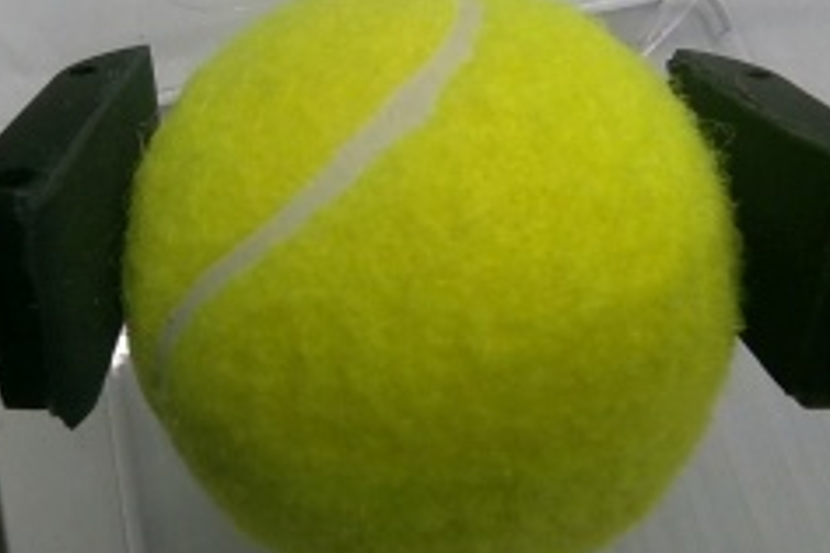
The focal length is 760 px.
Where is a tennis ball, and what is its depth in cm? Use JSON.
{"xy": [429, 260], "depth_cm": 7.0}
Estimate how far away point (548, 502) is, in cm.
7.4
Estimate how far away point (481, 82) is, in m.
0.08
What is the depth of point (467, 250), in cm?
7.1
